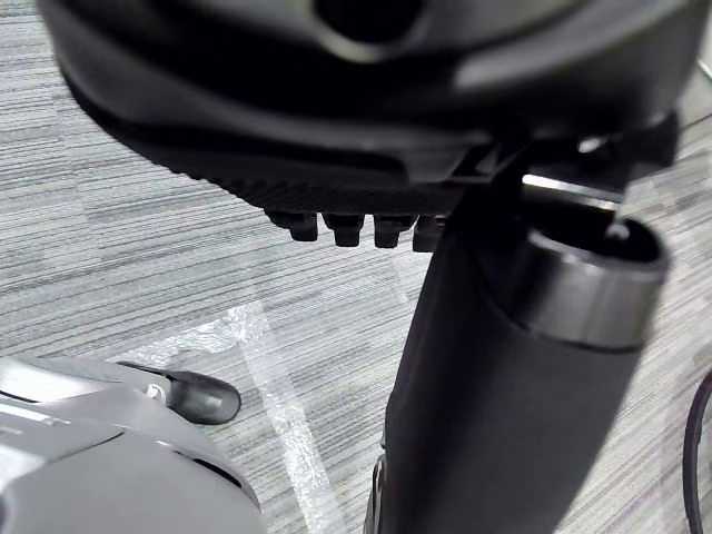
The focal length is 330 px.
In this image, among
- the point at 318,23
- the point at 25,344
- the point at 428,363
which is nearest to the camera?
the point at 318,23

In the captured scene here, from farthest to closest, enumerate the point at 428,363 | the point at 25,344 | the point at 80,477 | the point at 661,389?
1. the point at 661,389
2. the point at 25,344
3. the point at 80,477
4. the point at 428,363

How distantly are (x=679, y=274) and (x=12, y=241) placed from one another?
1.921m

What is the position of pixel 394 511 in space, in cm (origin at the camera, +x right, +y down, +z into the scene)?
(0.6, 5.5, 8.1)

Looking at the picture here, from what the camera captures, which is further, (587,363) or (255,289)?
(255,289)

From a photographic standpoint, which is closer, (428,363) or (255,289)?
(428,363)

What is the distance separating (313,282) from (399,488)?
1.772ft

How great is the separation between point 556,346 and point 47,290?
66.3 cm

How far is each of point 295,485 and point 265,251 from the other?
39.7cm

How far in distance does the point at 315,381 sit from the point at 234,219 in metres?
0.314

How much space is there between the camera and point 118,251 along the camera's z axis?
0.516m

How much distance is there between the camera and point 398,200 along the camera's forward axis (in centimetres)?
7.2

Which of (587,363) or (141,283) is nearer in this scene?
(587,363)

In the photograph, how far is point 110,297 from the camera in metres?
0.504

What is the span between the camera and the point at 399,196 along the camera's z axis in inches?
2.72

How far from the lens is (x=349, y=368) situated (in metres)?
0.605

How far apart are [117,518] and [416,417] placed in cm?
15.5

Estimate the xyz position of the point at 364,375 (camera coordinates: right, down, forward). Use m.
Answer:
(-0.012, 0.167, 0.613)

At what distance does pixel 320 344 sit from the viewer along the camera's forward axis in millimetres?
594

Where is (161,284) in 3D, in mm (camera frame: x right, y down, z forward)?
(-332, -2, 527)

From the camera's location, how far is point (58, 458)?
0.146m

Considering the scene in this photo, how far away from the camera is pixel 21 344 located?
1.519 ft

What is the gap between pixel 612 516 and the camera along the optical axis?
35.93 inches
